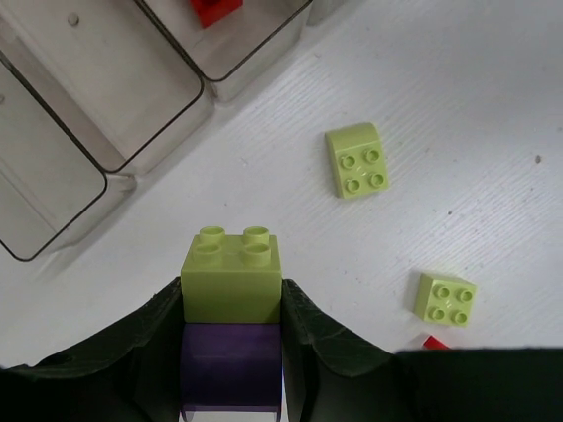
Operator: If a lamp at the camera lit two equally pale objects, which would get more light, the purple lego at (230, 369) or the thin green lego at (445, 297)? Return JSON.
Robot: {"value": "the purple lego"}
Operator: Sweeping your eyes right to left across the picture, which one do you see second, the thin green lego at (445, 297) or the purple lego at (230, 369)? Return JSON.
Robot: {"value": "the purple lego"}
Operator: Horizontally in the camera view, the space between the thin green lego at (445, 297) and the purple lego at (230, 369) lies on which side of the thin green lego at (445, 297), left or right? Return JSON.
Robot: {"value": "left"}
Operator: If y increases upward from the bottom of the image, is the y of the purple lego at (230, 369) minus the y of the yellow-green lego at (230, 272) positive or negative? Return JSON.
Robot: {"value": "negative"}
